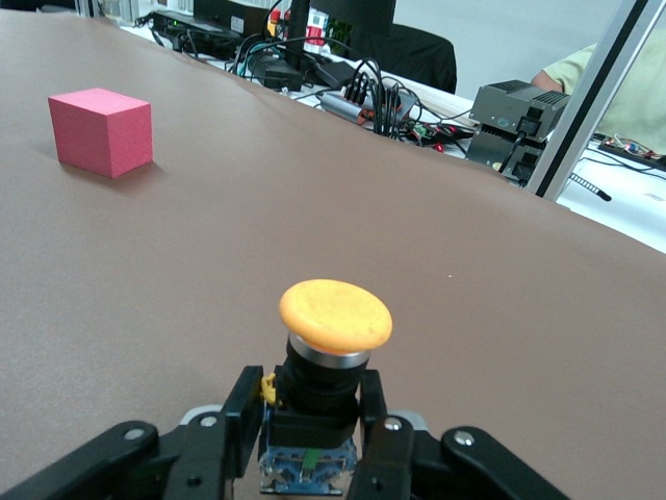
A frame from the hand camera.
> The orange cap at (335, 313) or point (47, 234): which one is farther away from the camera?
That would be point (47, 234).
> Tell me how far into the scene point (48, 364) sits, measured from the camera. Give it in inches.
About 8.0 inches.
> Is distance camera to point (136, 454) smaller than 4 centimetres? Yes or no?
no
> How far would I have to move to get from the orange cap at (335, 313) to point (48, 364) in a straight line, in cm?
16.9 centimetres or so.
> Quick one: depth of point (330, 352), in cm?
About 12.2 centimetres from the camera.
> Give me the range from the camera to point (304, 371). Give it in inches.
Around 5.1 inches.
